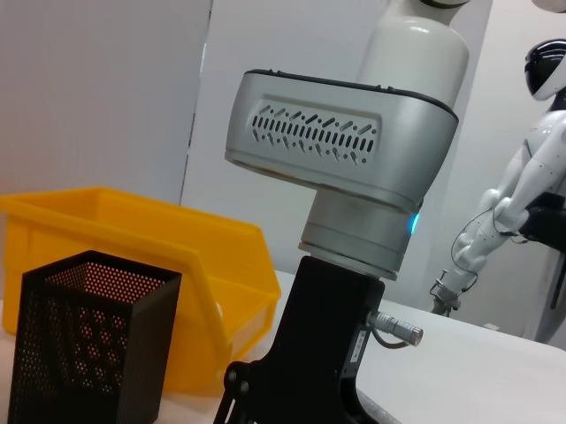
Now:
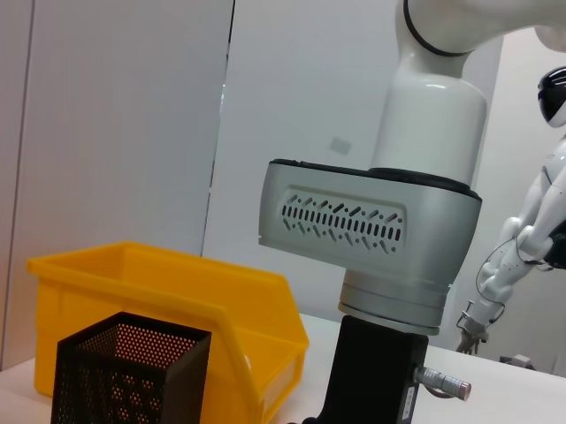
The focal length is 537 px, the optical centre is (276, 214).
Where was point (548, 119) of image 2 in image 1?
[533, 92]
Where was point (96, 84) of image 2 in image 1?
[73, 21]
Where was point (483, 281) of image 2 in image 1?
[458, 250]
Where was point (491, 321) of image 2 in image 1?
[463, 289]
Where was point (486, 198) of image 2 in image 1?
[467, 169]
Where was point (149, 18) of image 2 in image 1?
out of view
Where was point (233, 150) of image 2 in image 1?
[215, 103]
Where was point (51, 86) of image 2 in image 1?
[25, 19]
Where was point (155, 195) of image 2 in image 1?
[132, 143]
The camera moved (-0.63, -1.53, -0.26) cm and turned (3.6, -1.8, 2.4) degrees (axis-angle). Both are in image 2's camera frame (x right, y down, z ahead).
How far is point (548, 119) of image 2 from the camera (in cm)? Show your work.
In image 1: (533, 92)
Lens distortion: small
Corrected for the turn = (533, 92) rotated by (-3.6, 1.8, -2.4) degrees = (546, 114)
Disparity in y = 114 - 119 = -5 px, too small to triangulate
Estimated depth ≈ 191.0 cm
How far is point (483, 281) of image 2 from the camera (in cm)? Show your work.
In image 1: (458, 250)
Lens distortion: small
Corrected for the turn = (458, 250) rotated by (-3.6, 1.8, -2.4) degrees = (480, 277)
Disparity in y = 277 - 281 = -4 px, too small to triangulate
Estimated depth ≈ 193.6 cm
